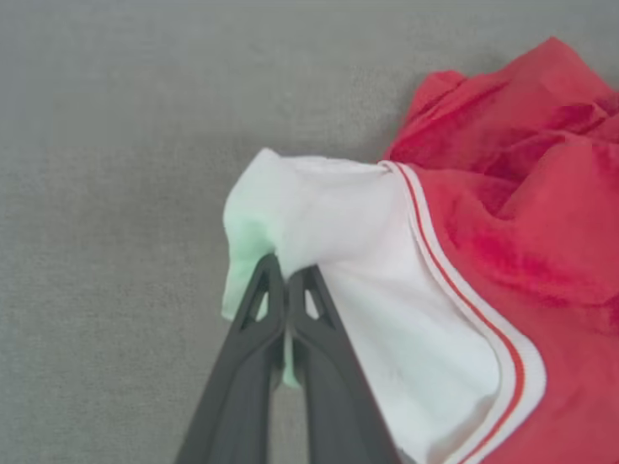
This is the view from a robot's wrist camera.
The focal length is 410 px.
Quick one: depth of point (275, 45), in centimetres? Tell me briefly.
Close to 33.3 cm.
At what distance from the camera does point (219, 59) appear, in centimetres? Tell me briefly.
32.8 cm or so.
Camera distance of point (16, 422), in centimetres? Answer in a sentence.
Its depth is about 27.8 cm.
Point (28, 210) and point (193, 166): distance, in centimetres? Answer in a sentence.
It's about 12.8 cm.
